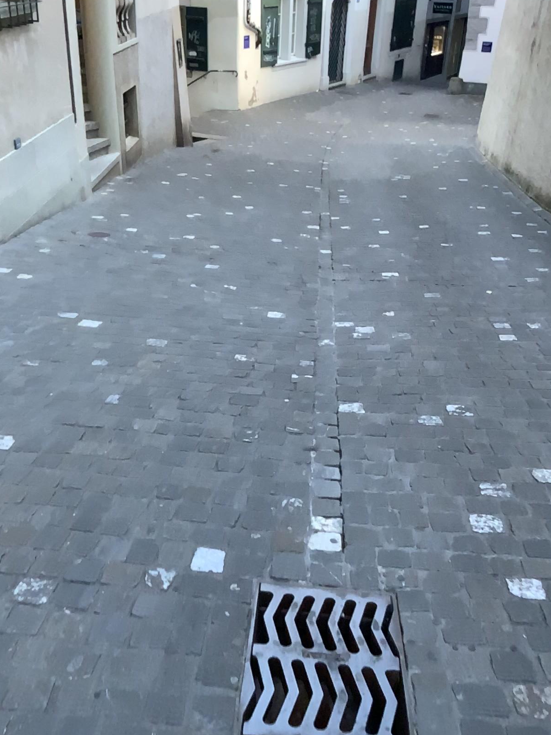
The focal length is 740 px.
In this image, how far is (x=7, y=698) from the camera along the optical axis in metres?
1.57

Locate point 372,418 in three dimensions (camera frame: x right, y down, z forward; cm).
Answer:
(40, 21, 303)

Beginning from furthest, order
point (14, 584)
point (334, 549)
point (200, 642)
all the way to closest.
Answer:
point (334, 549) → point (14, 584) → point (200, 642)

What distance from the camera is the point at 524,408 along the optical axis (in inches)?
123

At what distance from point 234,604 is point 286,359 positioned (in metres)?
1.82

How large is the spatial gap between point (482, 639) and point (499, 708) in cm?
22

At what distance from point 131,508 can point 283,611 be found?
23.7 inches

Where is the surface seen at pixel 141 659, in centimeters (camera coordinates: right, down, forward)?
(-31, 69, 171)

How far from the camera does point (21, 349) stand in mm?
3470

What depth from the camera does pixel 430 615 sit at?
75.8 inches

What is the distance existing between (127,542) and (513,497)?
4.13 ft

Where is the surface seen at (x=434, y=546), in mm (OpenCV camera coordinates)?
(473, 532, 2198)

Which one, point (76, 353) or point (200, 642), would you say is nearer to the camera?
point (200, 642)

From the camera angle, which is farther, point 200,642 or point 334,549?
point 334,549

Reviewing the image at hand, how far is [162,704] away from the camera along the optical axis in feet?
5.25

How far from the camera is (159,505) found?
7.63 ft

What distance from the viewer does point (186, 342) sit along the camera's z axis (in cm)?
373

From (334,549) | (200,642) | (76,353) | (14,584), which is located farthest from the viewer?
(76,353)

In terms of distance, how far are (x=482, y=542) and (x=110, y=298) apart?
280 centimetres

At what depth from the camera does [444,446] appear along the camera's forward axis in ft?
9.18

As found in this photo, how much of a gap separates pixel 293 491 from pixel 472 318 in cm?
220

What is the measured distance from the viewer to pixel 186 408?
3.01m
